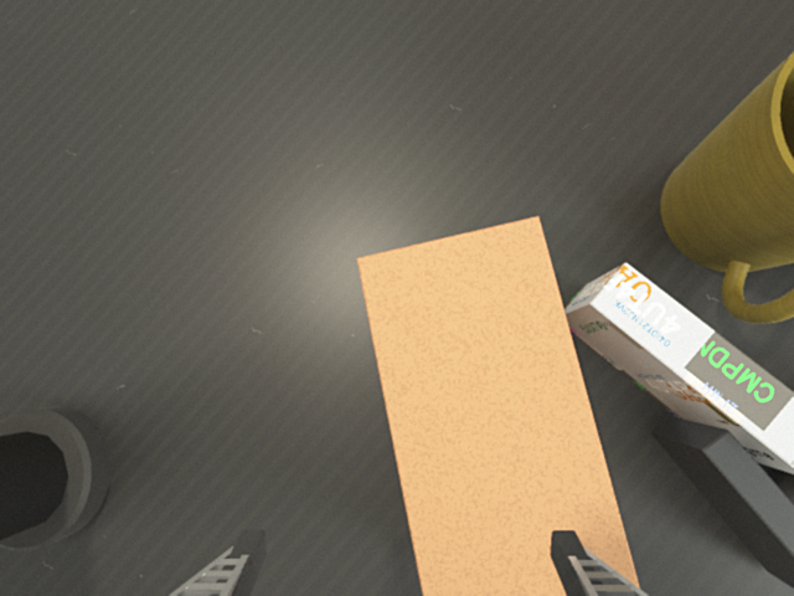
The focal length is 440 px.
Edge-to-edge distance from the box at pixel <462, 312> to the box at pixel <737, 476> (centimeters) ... 5
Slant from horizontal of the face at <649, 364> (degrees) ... 90
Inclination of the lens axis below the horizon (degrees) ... 80
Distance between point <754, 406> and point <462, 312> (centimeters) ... 14
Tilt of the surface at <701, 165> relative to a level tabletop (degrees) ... 87
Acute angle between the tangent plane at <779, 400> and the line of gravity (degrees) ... 90
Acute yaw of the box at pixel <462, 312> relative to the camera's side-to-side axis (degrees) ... 78
